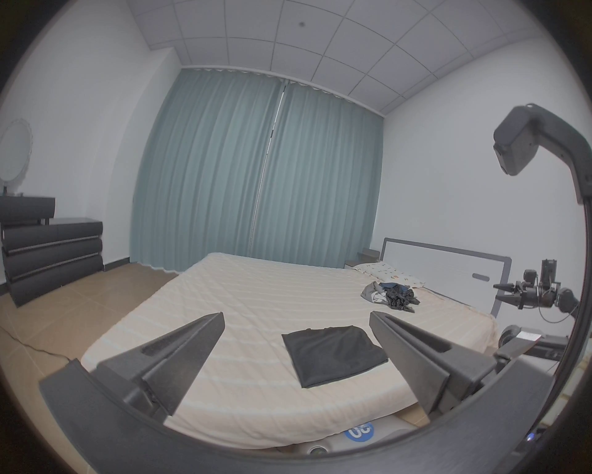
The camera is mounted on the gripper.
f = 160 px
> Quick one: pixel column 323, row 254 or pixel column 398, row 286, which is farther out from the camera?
Pixel column 323, row 254
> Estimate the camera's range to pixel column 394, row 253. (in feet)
Approx. 5.6 feet
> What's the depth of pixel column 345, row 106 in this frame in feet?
Approx. 6.3 feet
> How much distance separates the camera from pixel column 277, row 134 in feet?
Approx. 5.8 feet
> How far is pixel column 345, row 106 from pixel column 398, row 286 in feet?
Approx. 8.2 feet
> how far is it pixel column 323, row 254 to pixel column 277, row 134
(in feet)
Approx. 5.3 feet
